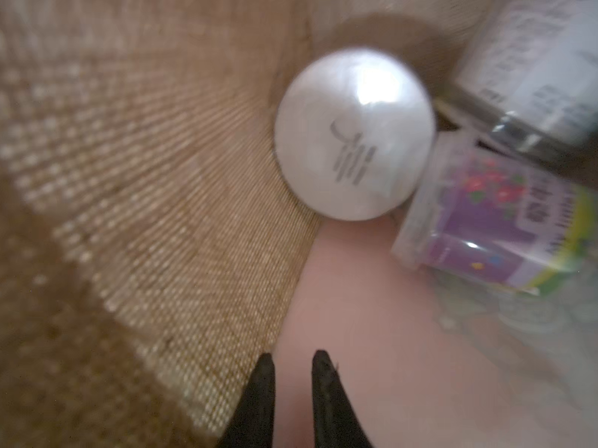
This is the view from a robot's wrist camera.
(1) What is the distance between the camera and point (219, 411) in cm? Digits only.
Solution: 9.6
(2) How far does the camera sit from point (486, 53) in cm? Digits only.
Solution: 11.9
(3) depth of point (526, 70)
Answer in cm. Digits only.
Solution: 10.8
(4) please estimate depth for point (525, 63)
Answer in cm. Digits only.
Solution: 10.7
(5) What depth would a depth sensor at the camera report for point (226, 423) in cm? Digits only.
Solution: 6.2
